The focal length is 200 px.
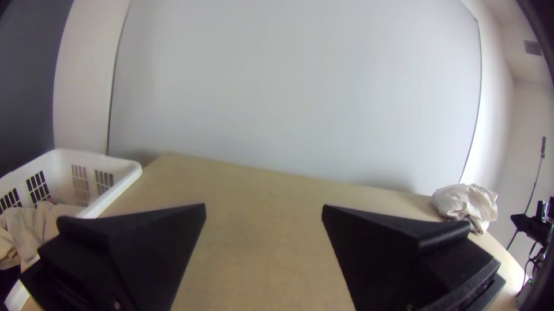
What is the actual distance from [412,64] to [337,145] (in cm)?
48.9

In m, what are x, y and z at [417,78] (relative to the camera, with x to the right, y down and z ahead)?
(0.635, -0.335, 0.585)

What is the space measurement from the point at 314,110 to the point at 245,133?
0.792ft

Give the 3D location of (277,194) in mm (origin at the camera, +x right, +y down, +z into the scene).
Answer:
(33, 80, 446)

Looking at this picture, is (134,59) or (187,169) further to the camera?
(134,59)

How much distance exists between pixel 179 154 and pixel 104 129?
17.49 inches

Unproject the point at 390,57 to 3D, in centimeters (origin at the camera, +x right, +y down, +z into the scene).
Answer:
(48.0, -38.4, 56.2)

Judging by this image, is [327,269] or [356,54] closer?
[327,269]

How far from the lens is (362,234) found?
67mm

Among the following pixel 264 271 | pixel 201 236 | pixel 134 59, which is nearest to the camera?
pixel 264 271

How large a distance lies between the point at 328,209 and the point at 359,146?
0.67 m

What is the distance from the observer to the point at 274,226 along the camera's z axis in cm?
32.9

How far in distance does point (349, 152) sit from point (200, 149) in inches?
21.07

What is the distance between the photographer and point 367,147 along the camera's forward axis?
68.3cm

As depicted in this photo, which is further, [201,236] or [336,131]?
[336,131]

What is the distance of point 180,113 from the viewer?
62.5 centimetres

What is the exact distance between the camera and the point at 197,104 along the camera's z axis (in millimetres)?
616

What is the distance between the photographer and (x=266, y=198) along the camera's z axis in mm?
414

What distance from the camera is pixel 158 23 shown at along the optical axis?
0.51 meters

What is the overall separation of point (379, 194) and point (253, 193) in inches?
16.24

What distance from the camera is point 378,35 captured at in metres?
0.53

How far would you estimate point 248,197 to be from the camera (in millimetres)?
407

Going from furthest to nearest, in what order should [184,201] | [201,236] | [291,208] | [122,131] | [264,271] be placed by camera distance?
1. [122,131]
2. [291,208]
3. [184,201]
4. [201,236]
5. [264,271]
